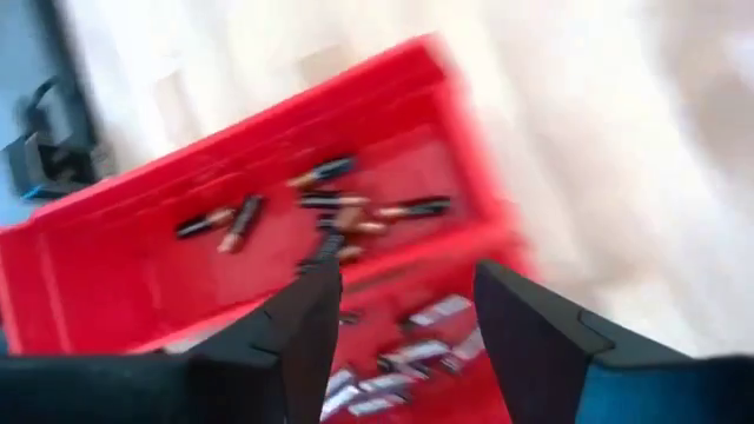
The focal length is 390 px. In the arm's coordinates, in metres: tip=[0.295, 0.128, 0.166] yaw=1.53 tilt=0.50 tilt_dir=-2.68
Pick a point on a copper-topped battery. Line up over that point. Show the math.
Copper-topped battery: pixel (425, 206)
Where the gripper would land: (436, 263)
Gap right in the image ≈ -0.016 m
Gap up in the image ≈ 0.034 m
Image right, in the arm's axes = (cos(yaw), sin(yaw)) = (cos(1.53), sin(1.53)) = (0.041, 0.999)
Image up, in the arm's axes = (-sin(yaw), cos(yaw)) = (-0.999, 0.041)
Move = gap right × image right + gap up × image up = -0.016 × (0.041, 0.999) + 0.034 × (-0.999, 0.041) = (-0.035, -0.015) m
New position = tip + move = (0.295, 0.128) + (-0.035, -0.015) = (0.260, 0.113) m
Distance to move = √((-0.035)² + (-0.015)²) = 0.038 m
Lined up before the move (within 0.02 m)? 0.038 ≥ 0.02, so no
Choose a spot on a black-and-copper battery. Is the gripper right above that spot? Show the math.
Black-and-copper battery: pixel (218, 218)
Where the gripper would land: (436, 263)
Gap right in the image ≈ -0.174 m
Gap up in the image ≈ 0.027 m
Image right, in the arm's axes = (cos(yaw), sin(yaw)) = (cos(1.53), sin(1.53)) = (0.041, 0.999)
Image up, in the arm's axes = (-sin(yaw), cos(yaw)) = (-0.999, 0.041)
Move = gap right × image right + gap up × image up = -0.174 × (0.041, 0.999) + 0.027 × (-0.999, 0.041) = (-0.034, -0.173) m
New position = tip + move = (0.295, 0.128) + (-0.034, -0.173) = (0.261, -0.045) m
Distance to move = √((-0.034)² + (-0.173)²) = 0.176 m
Lined up (within 0.02 m)? 0.176 ≥ 0.02, so no
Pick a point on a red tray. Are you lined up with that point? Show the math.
Red tray: pixel (113, 289)
Where the gripper would land: (436, 263)
Gap right in the image ≈ -0.242 m
Gap up in the image ≈ -0.026 m
Image right, in the arm's axes = (cos(yaw), sin(yaw)) = (cos(1.53), sin(1.53)) = (0.041, 0.999)
Image up, in the arm's axes = (-sin(yaw), cos(yaw)) = (-0.999, 0.041)
Move = gap right × image right + gap up × image up = -0.242 × (0.041, 0.999) + (-0.026) × (-0.999, 0.041) = (0.016, -0.243) m
New position = tip + move = (0.295, 0.128) + (0.016, -0.243) = (0.311, -0.115) m
Distance to move = √(0.016² + (-0.243)²) = 0.244 m
Lined up (within 0.02 m)? 0.244 ≥ 0.02, so no
